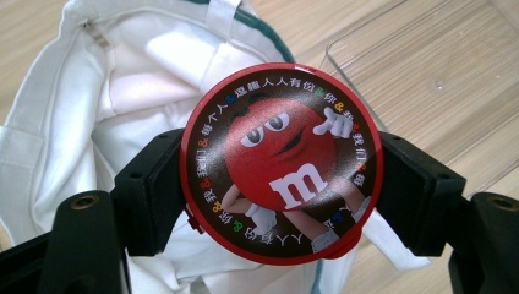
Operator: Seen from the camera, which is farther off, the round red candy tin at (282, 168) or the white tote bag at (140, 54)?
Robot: The white tote bag
